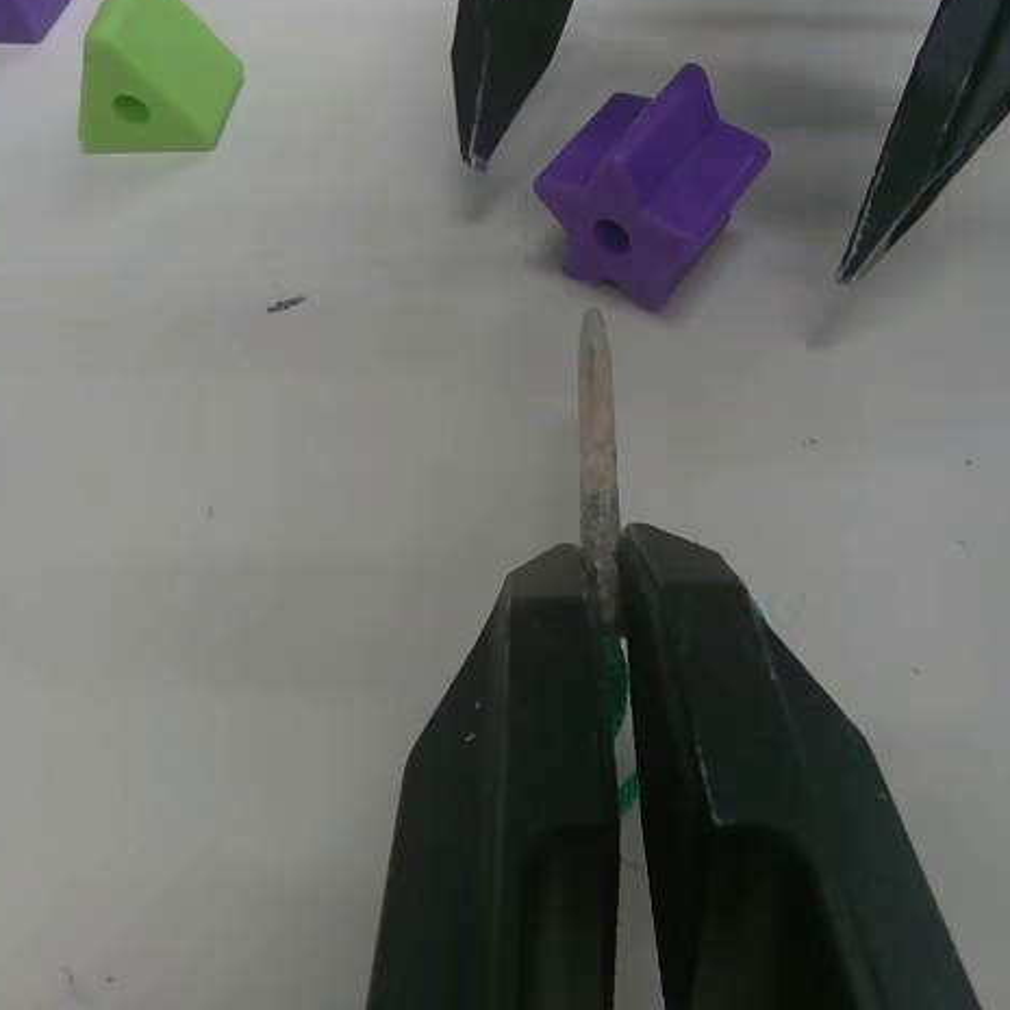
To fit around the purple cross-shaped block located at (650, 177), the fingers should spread 4 cm.
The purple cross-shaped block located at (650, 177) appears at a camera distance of 14 cm.
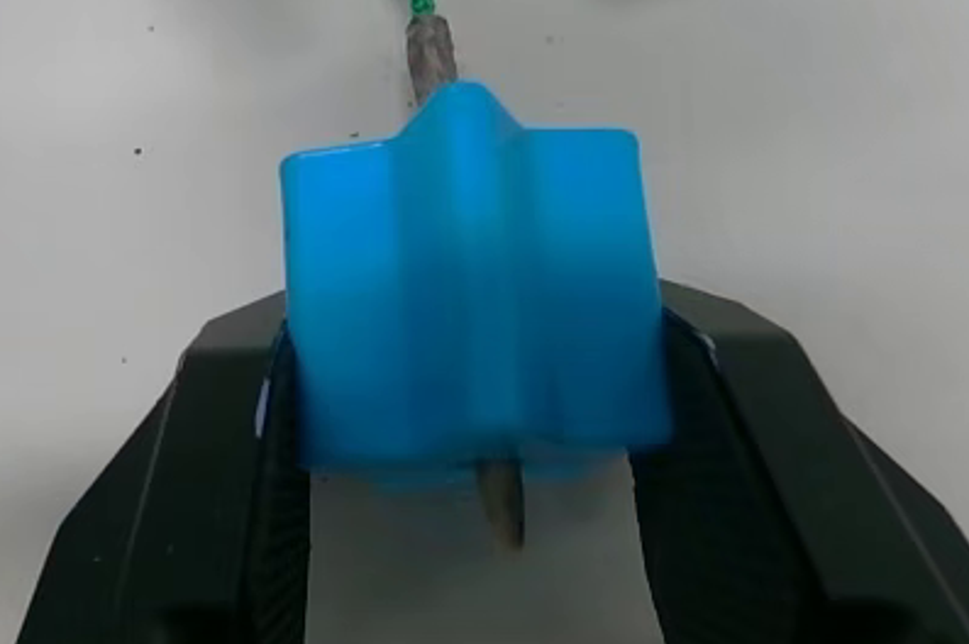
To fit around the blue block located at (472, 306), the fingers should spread 3 cm.
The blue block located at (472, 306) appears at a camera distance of 7 cm.
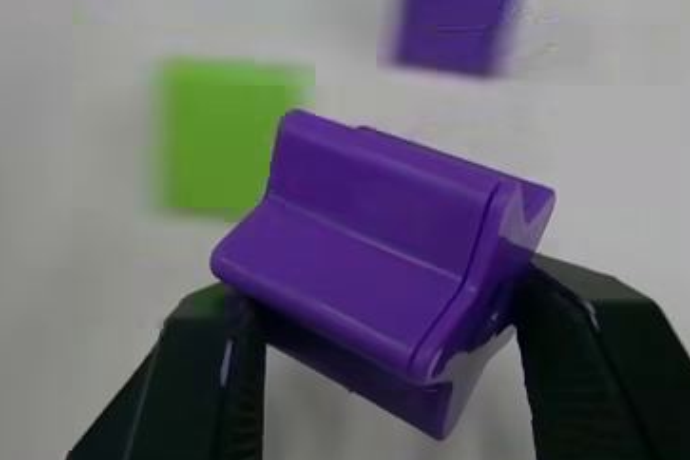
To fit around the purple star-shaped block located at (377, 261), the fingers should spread 3 cm.
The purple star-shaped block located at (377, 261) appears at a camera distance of 8 cm.
